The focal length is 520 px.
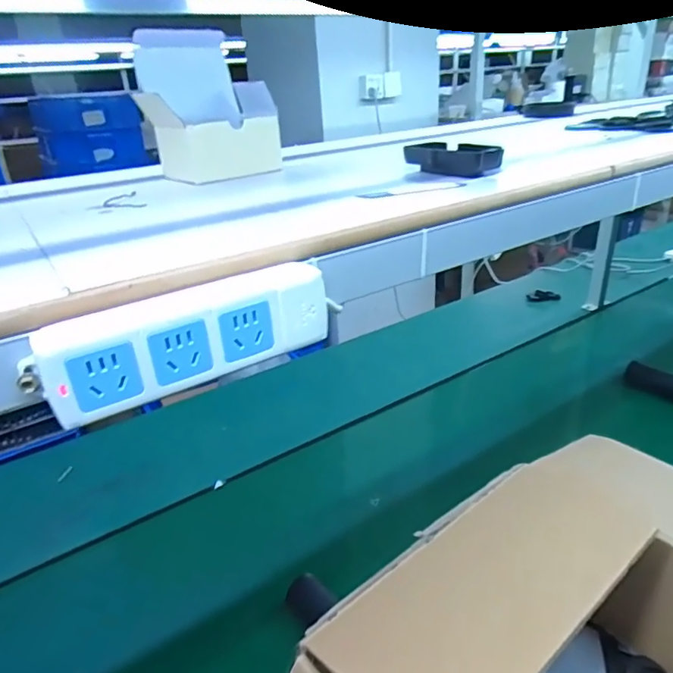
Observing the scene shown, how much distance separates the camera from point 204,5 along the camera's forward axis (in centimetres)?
151.4

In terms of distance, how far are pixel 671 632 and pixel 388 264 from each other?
0.763m

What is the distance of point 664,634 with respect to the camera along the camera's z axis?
0.773m

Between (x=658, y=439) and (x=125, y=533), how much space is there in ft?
3.972

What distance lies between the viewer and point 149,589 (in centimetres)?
108.8

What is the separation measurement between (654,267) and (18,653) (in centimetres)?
217.6

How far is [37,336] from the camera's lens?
272 mm

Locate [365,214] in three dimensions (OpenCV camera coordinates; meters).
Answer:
(0.026, -0.111, 0.467)

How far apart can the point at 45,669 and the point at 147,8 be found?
158.0 centimetres

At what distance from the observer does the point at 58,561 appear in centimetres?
97.8

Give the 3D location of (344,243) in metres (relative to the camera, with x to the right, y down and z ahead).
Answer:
(0.006, -0.069, 0.382)

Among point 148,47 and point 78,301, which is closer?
point 78,301

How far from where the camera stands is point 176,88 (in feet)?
2.177

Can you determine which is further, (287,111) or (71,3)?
(287,111)

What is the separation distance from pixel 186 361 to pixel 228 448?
4.216 feet

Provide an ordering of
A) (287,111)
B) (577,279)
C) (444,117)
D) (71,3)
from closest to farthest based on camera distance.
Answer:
(71,3)
(577,279)
(287,111)
(444,117)

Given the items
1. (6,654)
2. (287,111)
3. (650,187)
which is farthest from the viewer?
(287,111)

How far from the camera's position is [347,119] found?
2187mm

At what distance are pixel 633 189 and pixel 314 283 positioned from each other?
43.8 centimetres

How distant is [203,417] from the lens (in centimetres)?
148.7

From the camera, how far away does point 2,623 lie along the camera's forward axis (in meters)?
0.920

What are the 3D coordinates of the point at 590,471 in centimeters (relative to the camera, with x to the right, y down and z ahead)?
(32.4, 17.2, 65.9)

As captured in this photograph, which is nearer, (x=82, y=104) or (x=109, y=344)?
(x=109, y=344)
